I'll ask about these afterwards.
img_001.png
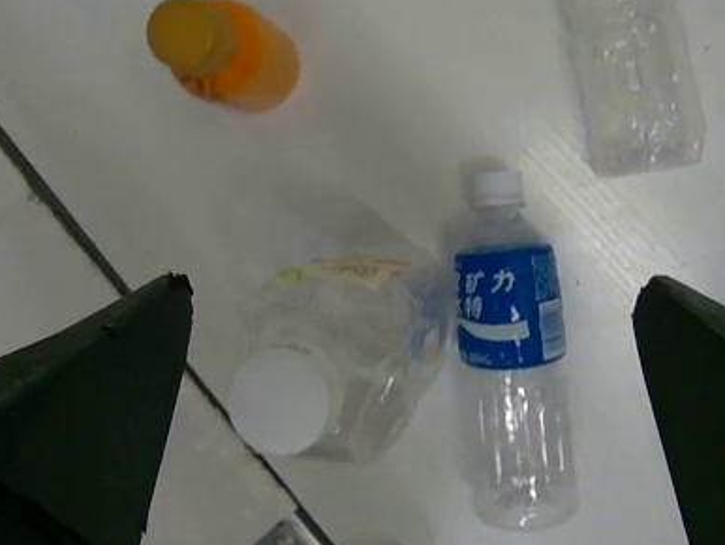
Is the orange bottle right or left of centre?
left
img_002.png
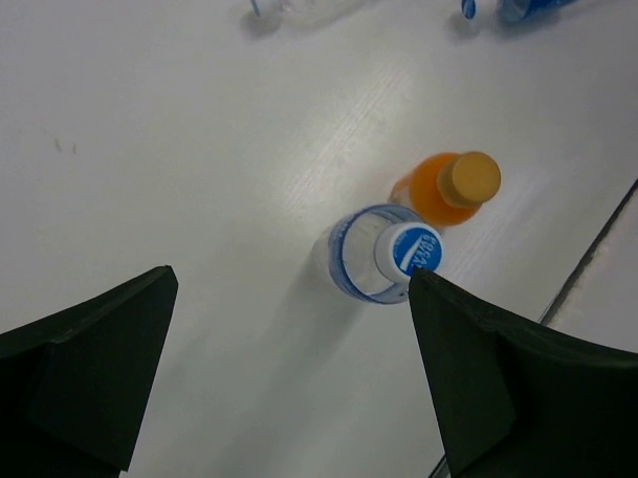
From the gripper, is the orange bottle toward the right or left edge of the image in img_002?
right
